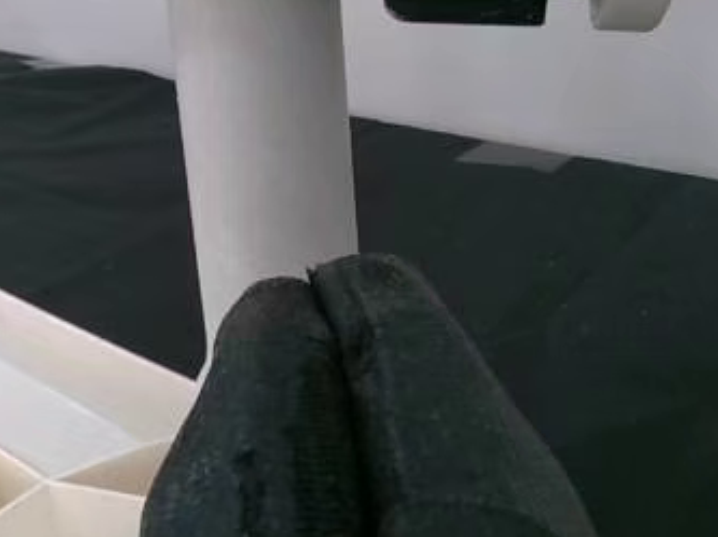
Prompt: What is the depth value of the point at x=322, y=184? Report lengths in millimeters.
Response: 193

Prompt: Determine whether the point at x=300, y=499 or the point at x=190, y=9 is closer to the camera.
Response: point at x=300, y=499

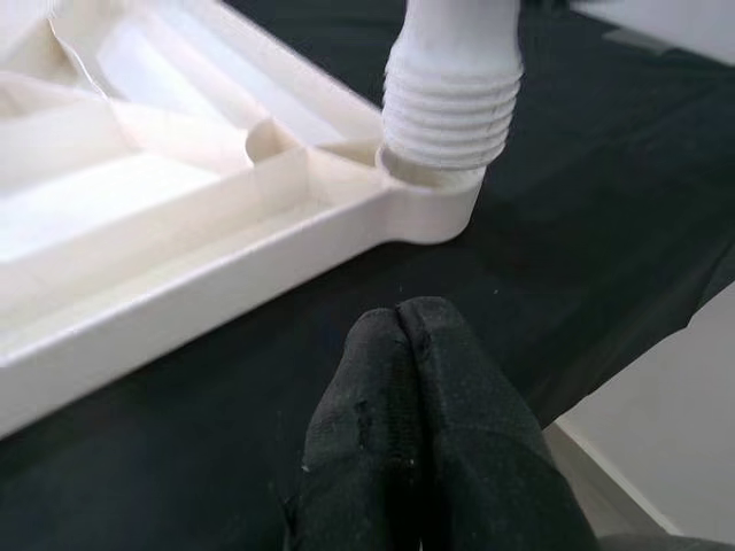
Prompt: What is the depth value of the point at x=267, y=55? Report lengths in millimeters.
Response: 322

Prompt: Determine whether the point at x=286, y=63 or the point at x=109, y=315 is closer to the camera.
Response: point at x=109, y=315

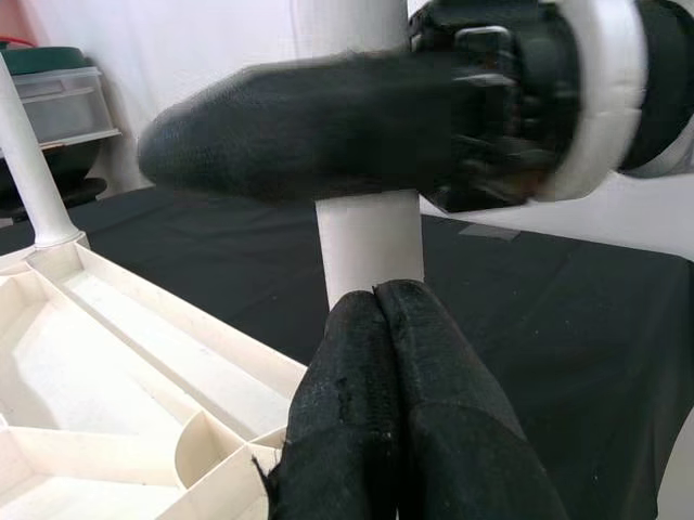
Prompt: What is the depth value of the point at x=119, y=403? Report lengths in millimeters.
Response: 258

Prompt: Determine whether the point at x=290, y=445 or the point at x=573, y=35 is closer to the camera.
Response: point at x=290, y=445

